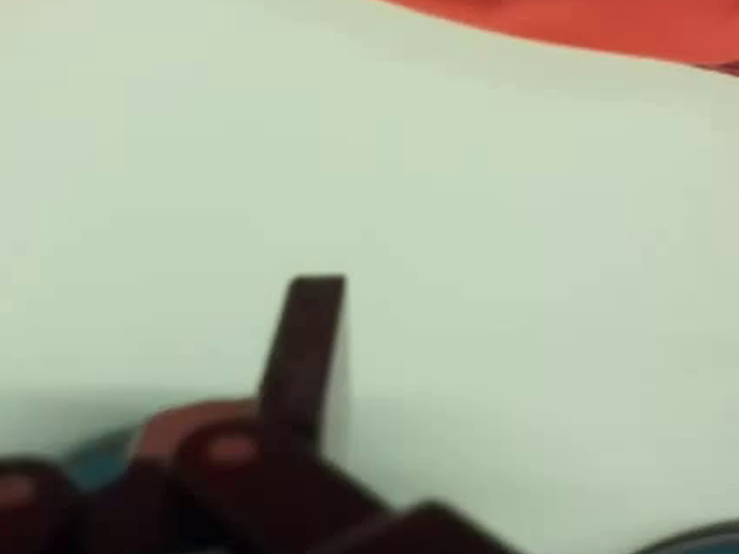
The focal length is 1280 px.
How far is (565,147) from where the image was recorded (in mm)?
313

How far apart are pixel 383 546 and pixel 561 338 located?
266mm

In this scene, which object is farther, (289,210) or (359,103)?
(289,210)

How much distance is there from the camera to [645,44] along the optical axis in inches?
10.98

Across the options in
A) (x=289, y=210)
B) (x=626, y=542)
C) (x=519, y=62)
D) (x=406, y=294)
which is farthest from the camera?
(x=626, y=542)

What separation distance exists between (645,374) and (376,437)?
3.16 inches

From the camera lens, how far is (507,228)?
0.330 metres

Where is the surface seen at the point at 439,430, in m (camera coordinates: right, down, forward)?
(0.021, 0.045, 0.380)

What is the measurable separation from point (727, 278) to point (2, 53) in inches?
7.67

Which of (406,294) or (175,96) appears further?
(406,294)

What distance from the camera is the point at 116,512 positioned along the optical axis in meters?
0.117

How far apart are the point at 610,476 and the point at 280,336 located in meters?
0.278

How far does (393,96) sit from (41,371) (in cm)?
12.9

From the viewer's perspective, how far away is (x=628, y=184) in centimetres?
32.2

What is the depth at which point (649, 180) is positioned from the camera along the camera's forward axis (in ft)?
1.055

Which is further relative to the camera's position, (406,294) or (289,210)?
(406,294)

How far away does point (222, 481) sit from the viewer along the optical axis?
0.113 m

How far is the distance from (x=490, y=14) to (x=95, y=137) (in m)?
0.099

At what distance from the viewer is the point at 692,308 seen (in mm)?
352

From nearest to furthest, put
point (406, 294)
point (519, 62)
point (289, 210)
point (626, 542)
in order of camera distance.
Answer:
1. point (519, 62)
2. point (289, 210)
3. point (406, 294)
4. point (626, 542)

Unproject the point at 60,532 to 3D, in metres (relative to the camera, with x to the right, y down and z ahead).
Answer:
(-0.025, 0.020, 0.108)

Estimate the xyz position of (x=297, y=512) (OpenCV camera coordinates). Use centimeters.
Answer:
(-0.6, 1.9, 10.7)

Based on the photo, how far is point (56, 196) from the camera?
31.6 cm
